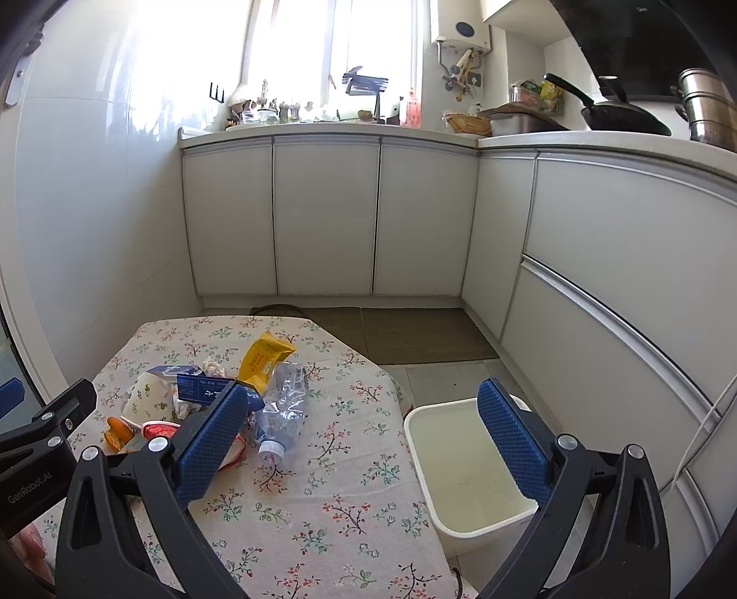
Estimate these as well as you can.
Is the distance from the camera to the spot at pixel [481, 469] smaller than the distance from the camera to the spot at pixel [317, 165]?
a. Yes
b. No
a. Yes
Depth estimate for the spot at pixel [535, 312], please.
a. 0.70 m
b. 1.11 m
a. 0.70 m
Q: distance between the spot at pixel [205, 235] and the spot at pixel [288, 224]?
a. 0.37 m
b. 0.75 m
c. 0.18 m
d. 0.09 m
a. 0.37 m
